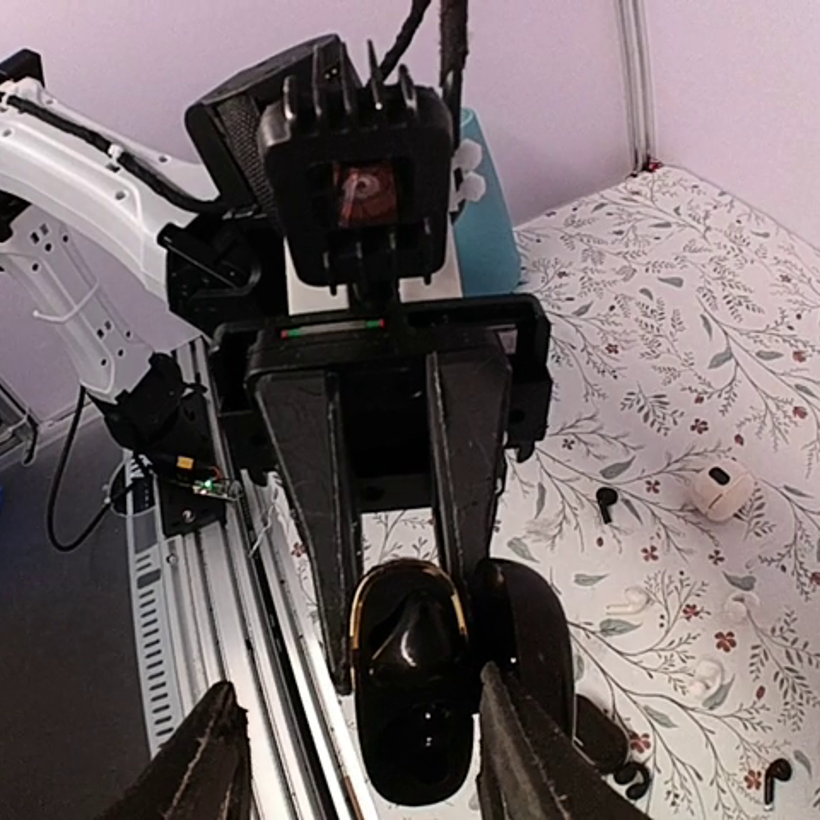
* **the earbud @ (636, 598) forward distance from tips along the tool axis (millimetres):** 221
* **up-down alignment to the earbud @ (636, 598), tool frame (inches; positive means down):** 8.0
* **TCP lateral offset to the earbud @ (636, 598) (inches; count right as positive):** 8.1
